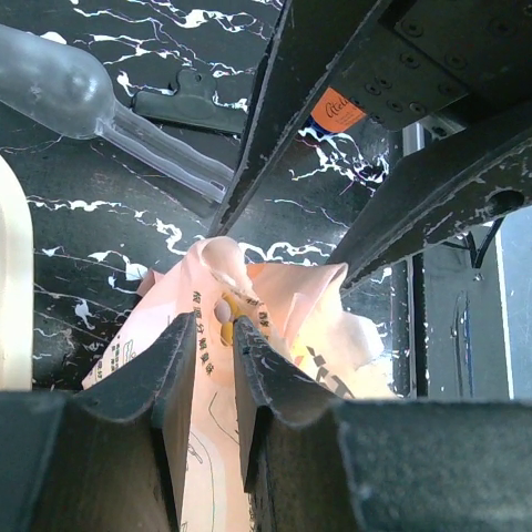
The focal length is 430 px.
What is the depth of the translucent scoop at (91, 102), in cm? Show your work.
True size: about 5.2 cm
Edge pixels: (74, 138), (106, 73)
Size in the image = sqrt((106 - 74)^2 + (138 - 73)^2) = 72 px
Distance from the camera = focal length * true size / size in the image = 430 * 5.2 / 72 = 31.1 cm
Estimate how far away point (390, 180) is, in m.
0.165
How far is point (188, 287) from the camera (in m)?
0.178
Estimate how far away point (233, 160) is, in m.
0.382
